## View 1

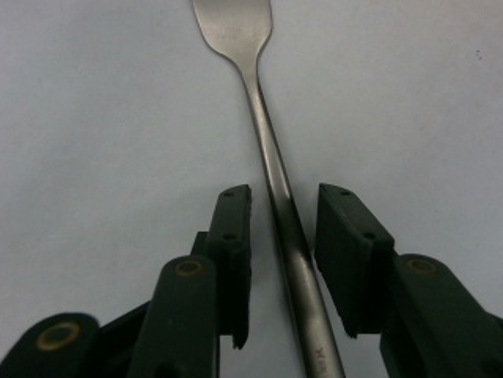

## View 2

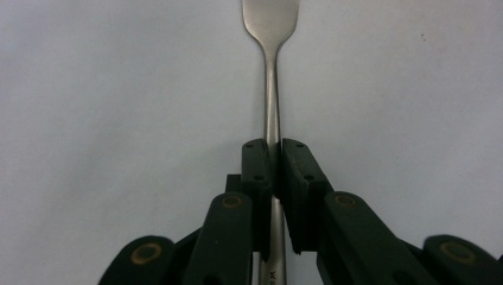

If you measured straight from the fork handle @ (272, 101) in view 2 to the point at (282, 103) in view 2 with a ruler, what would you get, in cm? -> Around 0.5 cm.
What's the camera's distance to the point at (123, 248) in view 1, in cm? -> Around 10.7 cm.
